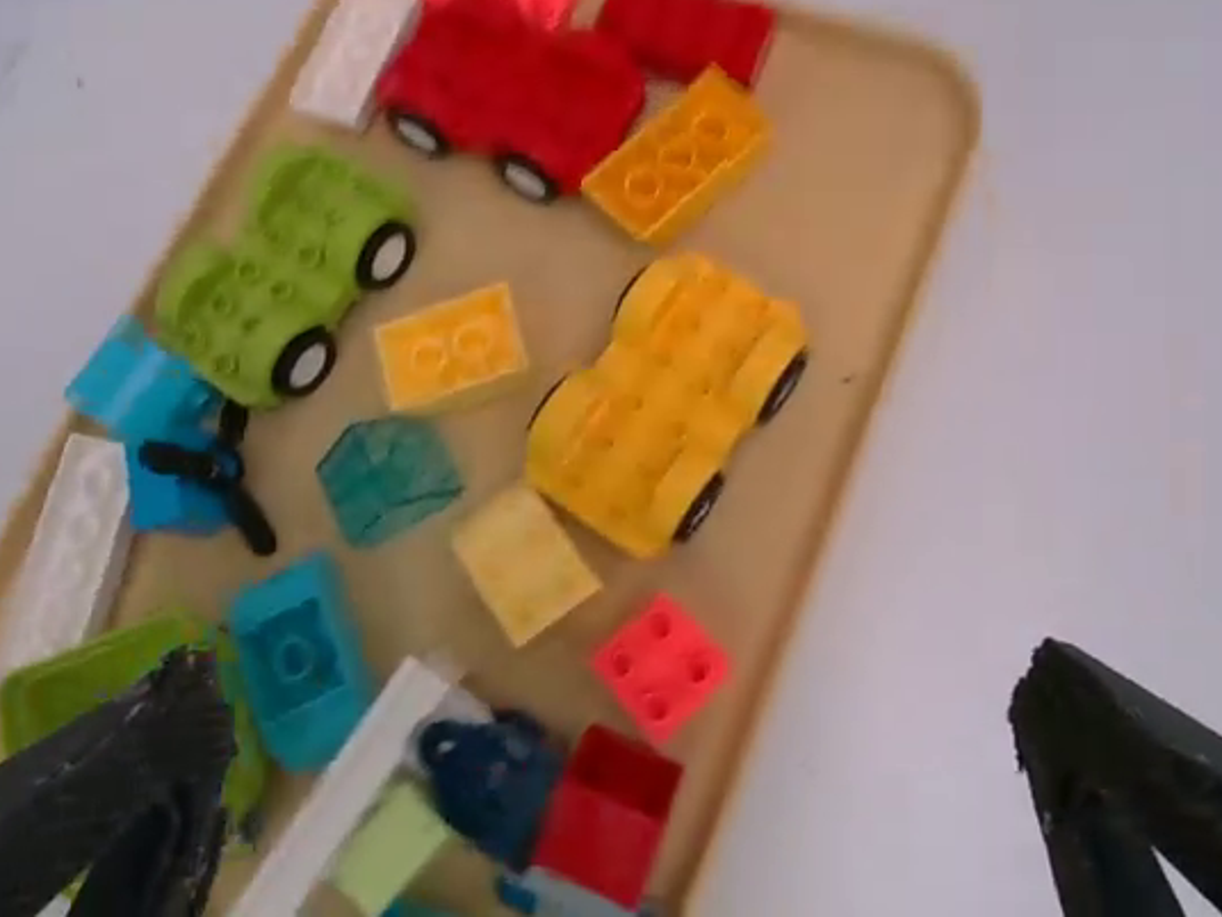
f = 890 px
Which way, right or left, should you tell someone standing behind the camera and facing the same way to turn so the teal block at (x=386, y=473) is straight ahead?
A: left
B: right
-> A: left
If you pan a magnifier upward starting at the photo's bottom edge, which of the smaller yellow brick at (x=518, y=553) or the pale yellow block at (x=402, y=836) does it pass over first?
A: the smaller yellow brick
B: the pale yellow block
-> B: the pale yellow block
